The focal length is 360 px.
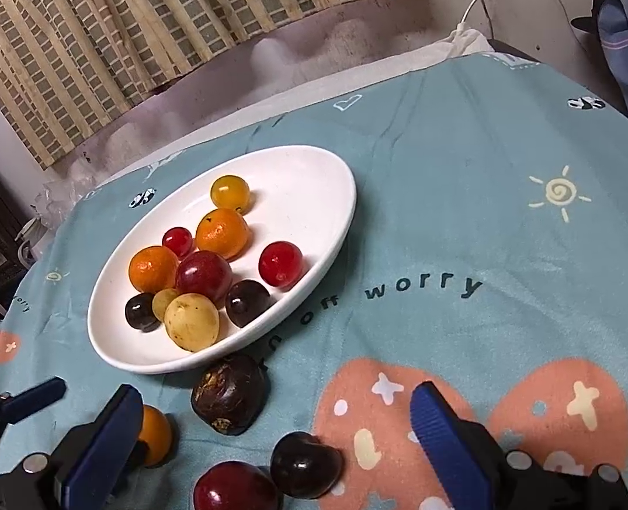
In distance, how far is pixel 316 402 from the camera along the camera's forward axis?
17.6cm

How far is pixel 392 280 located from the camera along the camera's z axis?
0.706 feet

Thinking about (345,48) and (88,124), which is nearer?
(345,48)

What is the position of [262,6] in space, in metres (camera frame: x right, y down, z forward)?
(-0.117, -0.659, 0.776)

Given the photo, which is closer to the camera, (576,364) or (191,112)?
(576,364)

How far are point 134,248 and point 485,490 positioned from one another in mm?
371

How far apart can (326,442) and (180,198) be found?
1.015 feet

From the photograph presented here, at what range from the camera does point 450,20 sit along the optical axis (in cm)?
83.9

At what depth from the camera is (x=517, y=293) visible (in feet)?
0.543

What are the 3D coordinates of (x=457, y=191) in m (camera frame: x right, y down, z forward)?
(0.103, -0.047, 0.241)

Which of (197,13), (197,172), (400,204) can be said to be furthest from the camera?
(197,13)

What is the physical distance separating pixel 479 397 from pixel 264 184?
11.08 inches

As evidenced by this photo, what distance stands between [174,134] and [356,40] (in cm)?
67.7

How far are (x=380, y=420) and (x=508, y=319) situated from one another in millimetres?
81

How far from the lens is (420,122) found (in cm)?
33.2

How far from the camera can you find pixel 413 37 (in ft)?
2.930

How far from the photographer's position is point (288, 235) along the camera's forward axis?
0.287 metres

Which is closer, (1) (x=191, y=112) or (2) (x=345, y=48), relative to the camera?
(2) (x=345, y=48)

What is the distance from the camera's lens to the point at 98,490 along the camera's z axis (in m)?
0.061

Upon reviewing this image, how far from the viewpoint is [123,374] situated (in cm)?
24.9

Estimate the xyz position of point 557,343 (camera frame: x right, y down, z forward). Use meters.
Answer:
(0.116, 0.038, 0.137)

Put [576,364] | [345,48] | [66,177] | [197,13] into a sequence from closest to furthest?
1. [576,364]
2. [197,13]
3. [345,48]
4. [66,177]

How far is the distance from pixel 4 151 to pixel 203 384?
1.679 metres
